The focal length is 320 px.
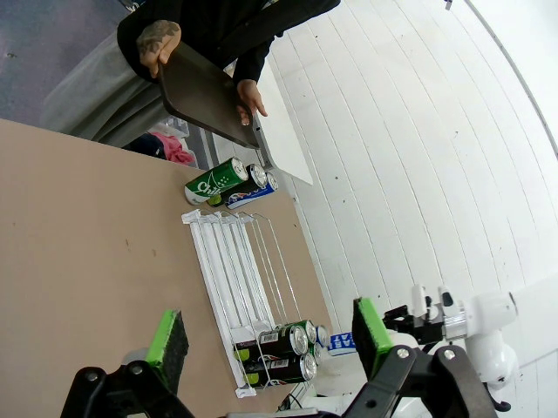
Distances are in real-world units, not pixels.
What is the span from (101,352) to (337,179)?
1.964 meters

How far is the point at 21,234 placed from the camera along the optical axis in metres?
0.287

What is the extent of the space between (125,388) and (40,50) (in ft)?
6.099

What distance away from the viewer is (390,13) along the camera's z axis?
6.858 feet

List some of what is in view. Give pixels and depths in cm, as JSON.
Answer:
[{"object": "dark tray", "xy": [205, 91], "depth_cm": 71.9}]

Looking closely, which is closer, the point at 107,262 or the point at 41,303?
the point at 41,303

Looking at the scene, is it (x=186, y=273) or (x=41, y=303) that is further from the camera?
(x=186, y=273)

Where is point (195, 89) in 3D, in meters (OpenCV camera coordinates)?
(-0.190, -0.286, 0.678)

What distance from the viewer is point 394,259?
1974 millimetres

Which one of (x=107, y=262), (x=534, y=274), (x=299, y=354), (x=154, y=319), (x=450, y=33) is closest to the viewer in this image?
(x=107, y=262)

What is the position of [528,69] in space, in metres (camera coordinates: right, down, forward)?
(1.912, -1.097, 1.674)

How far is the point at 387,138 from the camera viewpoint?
204.7cm

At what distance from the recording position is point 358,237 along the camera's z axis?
207.2 cm

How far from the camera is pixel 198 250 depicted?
598mm

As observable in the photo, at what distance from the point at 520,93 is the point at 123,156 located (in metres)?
2.489

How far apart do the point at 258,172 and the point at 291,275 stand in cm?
43.6

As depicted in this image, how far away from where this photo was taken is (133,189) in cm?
49.6

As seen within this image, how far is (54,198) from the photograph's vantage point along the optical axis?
1.139ft
